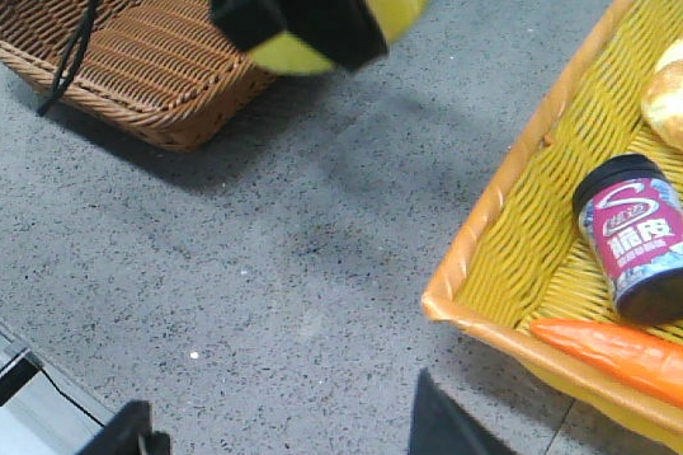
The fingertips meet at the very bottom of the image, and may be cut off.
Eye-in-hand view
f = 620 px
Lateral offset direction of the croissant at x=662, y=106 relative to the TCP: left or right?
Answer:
Right!
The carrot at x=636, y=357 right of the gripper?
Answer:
yes
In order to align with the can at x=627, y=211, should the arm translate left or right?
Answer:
Easy: right.
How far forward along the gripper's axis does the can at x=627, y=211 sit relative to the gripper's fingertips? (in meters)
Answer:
Around 0.211 m to go.
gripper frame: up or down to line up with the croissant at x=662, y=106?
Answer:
Move the gripper up.
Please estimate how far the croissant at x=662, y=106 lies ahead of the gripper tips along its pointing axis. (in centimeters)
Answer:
The croissant at x=662, y=106: 29.8 cm.
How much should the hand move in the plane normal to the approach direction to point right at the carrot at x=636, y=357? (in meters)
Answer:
The gripper should go 0.161 m to the right and 0.067 m down.
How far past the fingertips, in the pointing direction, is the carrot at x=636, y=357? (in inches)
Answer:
The carrot at x=636, y=357 is 6.2 in ahead.
